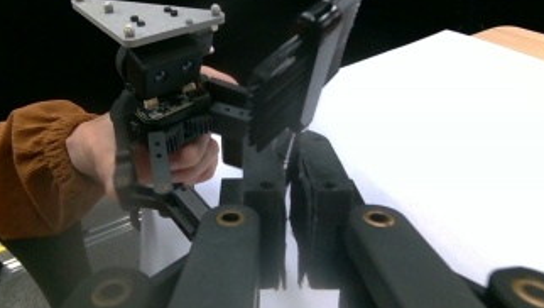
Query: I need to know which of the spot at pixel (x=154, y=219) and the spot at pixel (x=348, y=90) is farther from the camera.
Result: The spot at pixel (x=348, y=90).
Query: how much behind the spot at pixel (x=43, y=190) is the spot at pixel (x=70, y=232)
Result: About 144 millimeters.
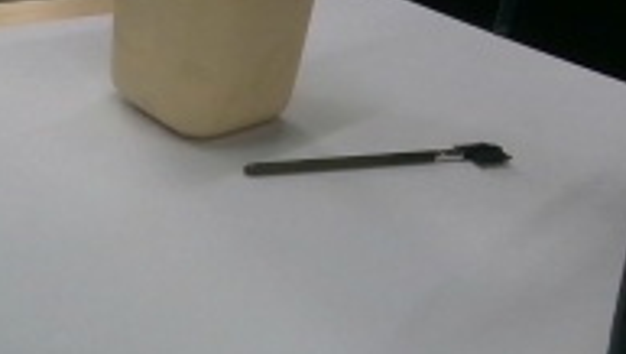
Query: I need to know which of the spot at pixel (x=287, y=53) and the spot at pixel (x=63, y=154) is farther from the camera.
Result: The spot at pixel (x=287, y=53).
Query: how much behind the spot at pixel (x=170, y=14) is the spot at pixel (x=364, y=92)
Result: About 140 millimeters.
